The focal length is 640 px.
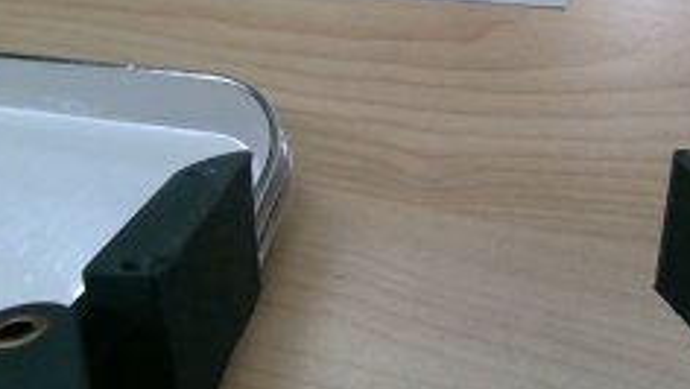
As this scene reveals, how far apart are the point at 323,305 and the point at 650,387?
0.083 meters

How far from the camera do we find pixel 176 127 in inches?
8.11

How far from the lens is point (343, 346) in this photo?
16.3cm

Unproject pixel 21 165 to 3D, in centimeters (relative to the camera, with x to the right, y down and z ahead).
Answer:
(-10.2, -1.0, 21.1)

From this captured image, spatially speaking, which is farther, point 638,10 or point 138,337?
point 638,10

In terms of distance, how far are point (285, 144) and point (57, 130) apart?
0.092 m

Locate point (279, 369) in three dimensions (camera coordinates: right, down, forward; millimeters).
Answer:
(-16, 43, 163)

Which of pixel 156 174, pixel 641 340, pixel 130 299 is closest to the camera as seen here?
pixel 130 299

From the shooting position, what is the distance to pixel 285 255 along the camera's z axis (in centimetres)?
18.2

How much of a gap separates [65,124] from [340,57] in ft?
0.309

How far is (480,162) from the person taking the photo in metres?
0.188

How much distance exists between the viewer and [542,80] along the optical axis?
20.3 centimetres

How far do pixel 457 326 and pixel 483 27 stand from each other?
0.113 meters

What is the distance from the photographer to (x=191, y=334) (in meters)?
0.076

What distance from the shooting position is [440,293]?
0.167 meters

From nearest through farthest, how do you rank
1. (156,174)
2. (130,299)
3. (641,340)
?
(130,299) → (641,340) → (156,174)

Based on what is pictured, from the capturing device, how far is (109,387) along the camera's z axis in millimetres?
73

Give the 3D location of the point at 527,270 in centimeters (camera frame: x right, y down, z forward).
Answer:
(4.9, 2.0, 16.6)

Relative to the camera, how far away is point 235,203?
3.57 inches

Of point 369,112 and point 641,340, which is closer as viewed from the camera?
point 641,340

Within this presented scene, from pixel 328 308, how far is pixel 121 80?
0.094 m

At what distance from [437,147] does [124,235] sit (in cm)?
13.1

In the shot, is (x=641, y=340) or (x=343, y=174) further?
(x=343, y=174)
